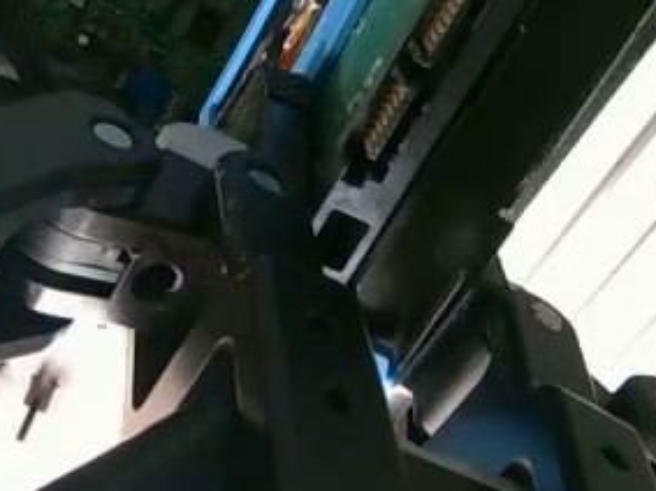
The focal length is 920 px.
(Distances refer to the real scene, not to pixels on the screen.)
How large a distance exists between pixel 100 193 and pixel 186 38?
1.137ft

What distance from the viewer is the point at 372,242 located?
0.128 m

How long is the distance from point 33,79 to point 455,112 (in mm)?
315

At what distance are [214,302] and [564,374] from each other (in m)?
0.045

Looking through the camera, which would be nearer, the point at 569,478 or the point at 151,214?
the point at 569,478

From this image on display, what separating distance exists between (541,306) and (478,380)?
0.046 feet

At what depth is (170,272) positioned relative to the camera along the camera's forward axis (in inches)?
4.49

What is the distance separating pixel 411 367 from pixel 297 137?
39mm

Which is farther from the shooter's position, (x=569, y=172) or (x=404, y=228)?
(x=569, y=172)

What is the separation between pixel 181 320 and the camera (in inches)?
4.29

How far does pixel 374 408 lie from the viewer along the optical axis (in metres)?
0.084

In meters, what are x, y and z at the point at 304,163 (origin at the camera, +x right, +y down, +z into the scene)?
(-0.003, -0.012, 0.134)

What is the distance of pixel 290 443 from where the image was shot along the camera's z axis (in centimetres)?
7.5

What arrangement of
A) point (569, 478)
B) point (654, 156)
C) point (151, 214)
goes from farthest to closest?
point (654, 156), point (151, 214), point (569, 478)

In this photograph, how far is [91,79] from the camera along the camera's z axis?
1.467ft

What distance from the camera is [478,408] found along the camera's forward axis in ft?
0.396

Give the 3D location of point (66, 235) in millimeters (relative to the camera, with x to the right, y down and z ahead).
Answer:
(-30, -1, 104)

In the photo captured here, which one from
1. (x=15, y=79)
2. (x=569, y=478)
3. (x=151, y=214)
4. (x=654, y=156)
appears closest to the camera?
(x=569, y=478)

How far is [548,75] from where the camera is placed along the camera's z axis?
4.57 inches

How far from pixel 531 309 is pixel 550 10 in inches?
1.56

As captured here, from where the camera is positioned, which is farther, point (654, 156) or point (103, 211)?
point (654, 156)

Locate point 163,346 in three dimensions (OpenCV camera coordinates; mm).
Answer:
(-19, 12, 108)

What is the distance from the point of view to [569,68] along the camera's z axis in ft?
0.379
